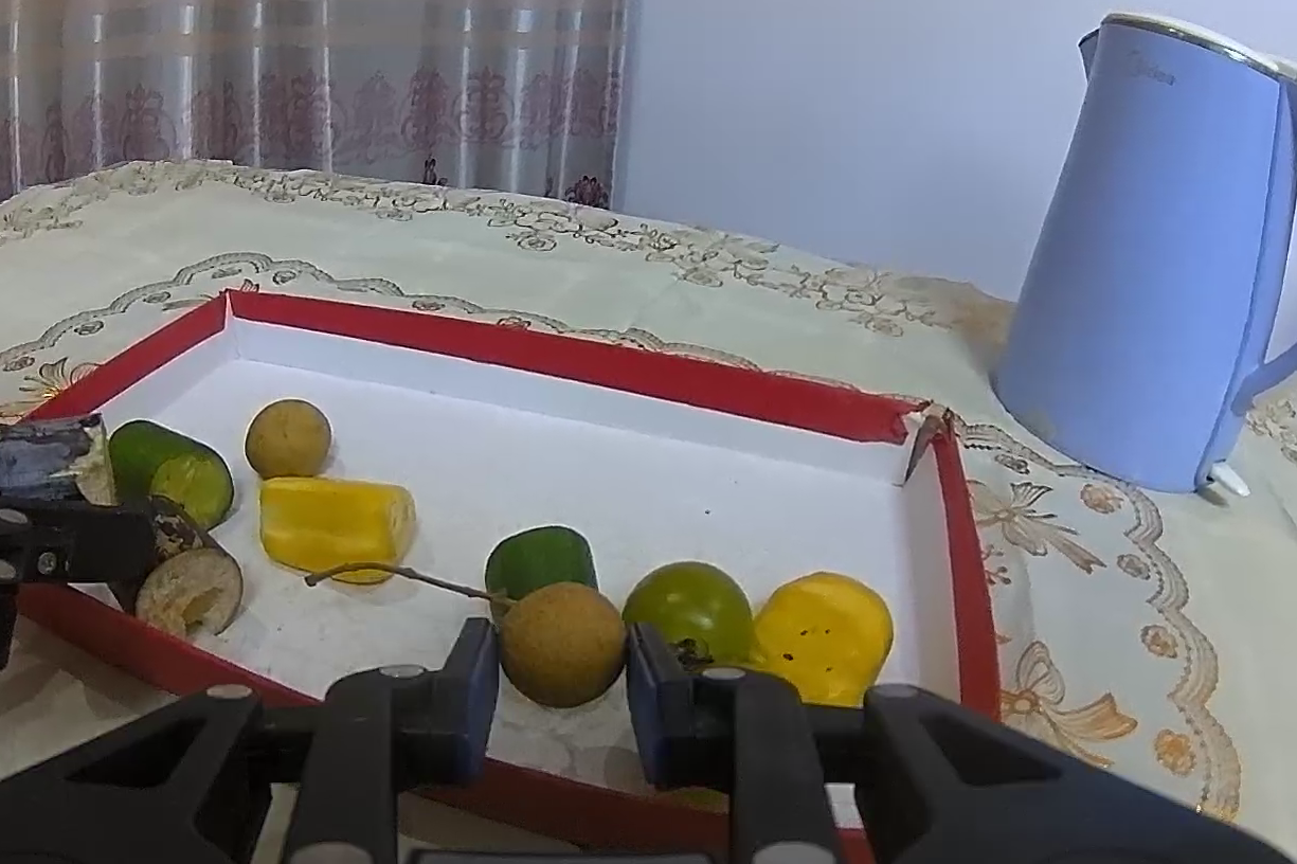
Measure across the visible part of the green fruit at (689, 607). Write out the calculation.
True size ≈ 3.3 cm
Endpoints: (645, 577), (750, 648)
Size in the image = √((750 − 645)² + (648 − 577)²) = 127 px
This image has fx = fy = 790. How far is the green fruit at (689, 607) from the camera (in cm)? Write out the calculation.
Depth = focal length × true size / size in the image = 790 × 3.3 / 127 = 20.5 cm
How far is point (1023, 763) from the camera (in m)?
0.067
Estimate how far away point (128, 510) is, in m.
0.173
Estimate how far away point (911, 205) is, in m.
1.036
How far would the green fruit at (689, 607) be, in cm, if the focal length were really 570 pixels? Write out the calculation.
Depth = focal length × true size / size in the image = 570 × 3.3 / 127 = 14.8 cm
